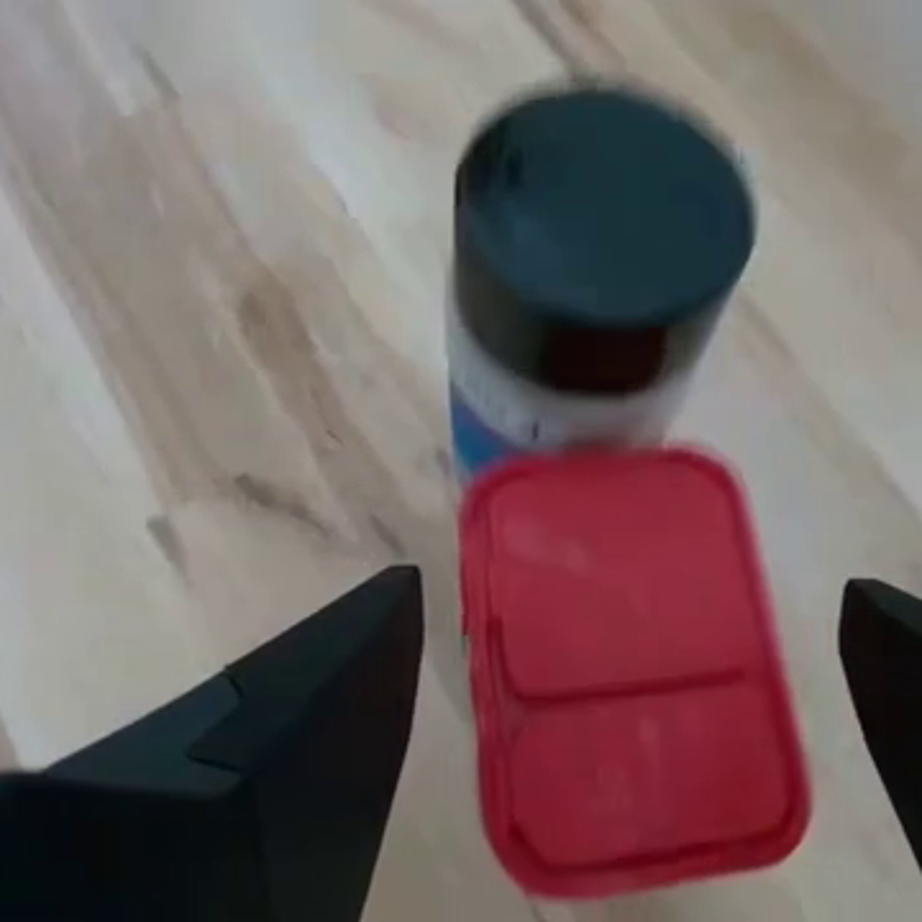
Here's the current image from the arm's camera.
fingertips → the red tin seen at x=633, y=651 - 0.010 metres
